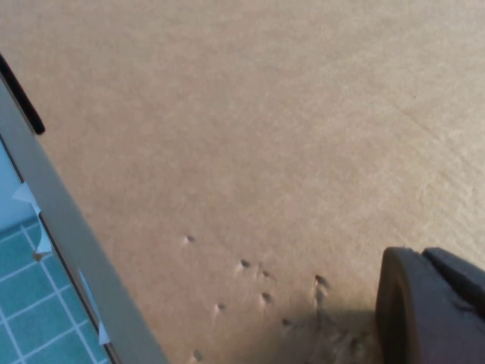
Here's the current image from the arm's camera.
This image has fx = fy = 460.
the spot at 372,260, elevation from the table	0 centimetres
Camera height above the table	11 centimetres
